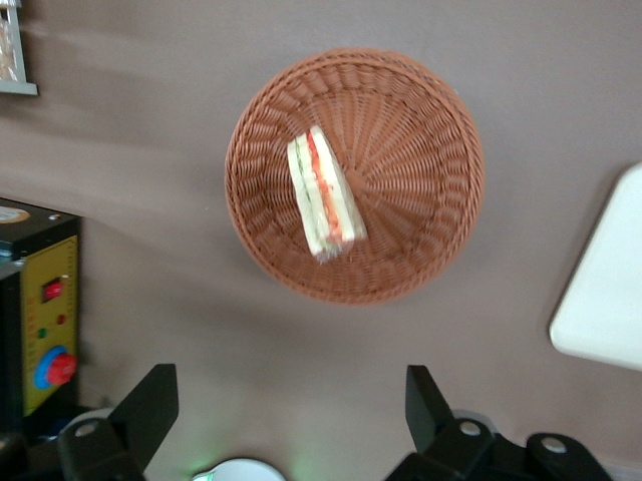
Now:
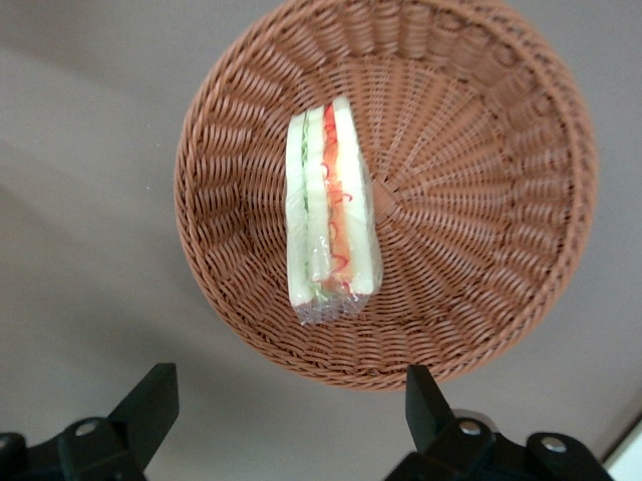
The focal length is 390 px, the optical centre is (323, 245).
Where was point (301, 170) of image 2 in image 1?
[301, 177]
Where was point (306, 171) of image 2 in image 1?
[304, 177]
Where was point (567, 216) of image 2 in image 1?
[468, 166]
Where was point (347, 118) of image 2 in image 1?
[321, 138]
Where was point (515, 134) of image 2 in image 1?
[429, 121]
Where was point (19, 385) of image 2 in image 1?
[152, 356]
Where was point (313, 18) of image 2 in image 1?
[287, 86]
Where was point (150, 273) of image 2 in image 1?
[220, 262]
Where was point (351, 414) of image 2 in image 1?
[373, 327]
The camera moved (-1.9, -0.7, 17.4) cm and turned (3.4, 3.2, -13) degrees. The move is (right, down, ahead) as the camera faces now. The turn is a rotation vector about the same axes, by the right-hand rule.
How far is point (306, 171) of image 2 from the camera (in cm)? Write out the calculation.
In image 1: (304, 177)
Lens distortion: small
Without the rotation = (304, 177) rotated by (-3.4, -3.2, 13) degrees = (296, 195)
Disparity in y = 195 - 171 = 24 px
Pixels from centre = 195 - 245 = -50 px
Depth = (focal length * move down - pixels from centre * move ahead) / disparity = (390 * (-0.7) - (-50) * 17.4) / 24 = (-273 - (-870)) / 24 = 597 / 24 = 24.9 cm
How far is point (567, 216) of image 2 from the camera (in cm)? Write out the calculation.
In image 1: (468, 166)
Lens distortion: small
Without the rotation = (468, 166) rotated by (-3.4, -3.2, 13) degrees = (454, 222)
Disparity in x = 454 - 567 = -113 px
Pixels from centre = 454 - 323 = 131 px
Depth = (focal length * move right - pixels from centre * move ahead) / disparity = (390 * (-1.9) - 131 * 17.4) / (-113) = (-741 - 2279.4) / (-113) = -3020.4 / (-113) = 26.7 cm
